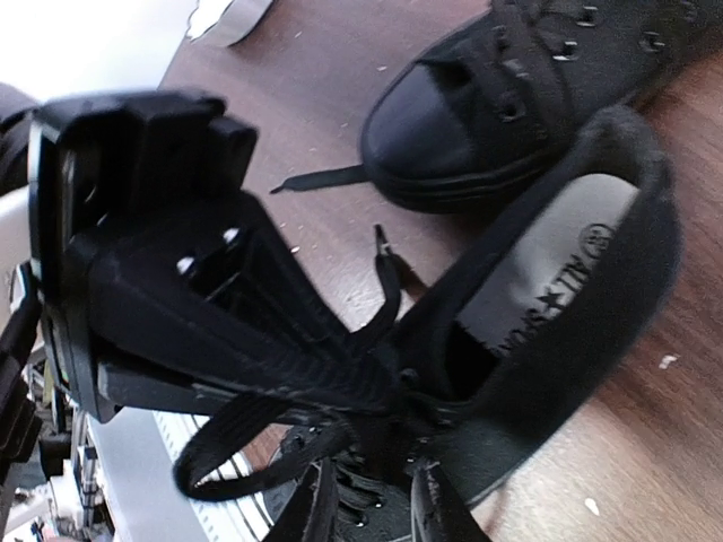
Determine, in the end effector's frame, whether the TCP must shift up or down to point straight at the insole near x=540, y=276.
up
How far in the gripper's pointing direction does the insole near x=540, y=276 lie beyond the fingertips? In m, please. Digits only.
0.059
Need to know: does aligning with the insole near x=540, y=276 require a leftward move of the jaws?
no
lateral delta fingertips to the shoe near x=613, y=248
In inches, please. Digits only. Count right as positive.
2.4
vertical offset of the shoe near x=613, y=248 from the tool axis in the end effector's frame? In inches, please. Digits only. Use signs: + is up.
2.3
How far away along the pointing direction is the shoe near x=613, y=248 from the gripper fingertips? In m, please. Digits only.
0.016
